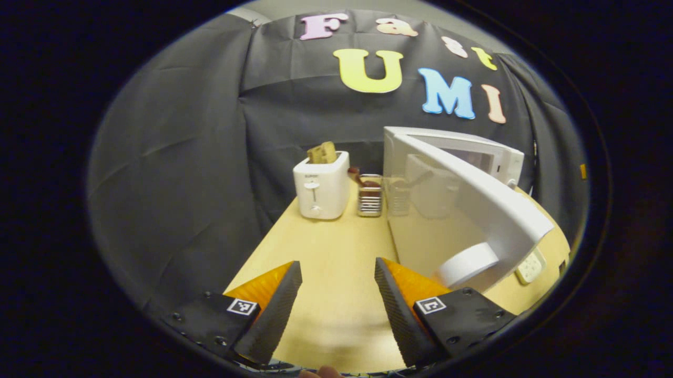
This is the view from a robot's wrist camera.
Measured from the camera, the point at (251,238) sits behind the white toaster at (320,186) by 13.6 in.
Measured from the camera, the point at (291,101) sits behind the metal utensil rack at (369,199) by 8.3 in.
Measured from the camera, the point at (297,131) sits behind the point at (272,237) by 14.1 in.
Measured from the camera, the point at (383,89) sits behind the point at (332,305) by 17.6 in.
From the lens, the point at (441,296) is about 2.5 in away.
The real-world distance between the metal utensil rack at (369,199) and the white toaster at (320,186) is approximately 5.9 in.
The segment joining the point at (291,101) and the point at (272,237) has a length of 27.8 in.
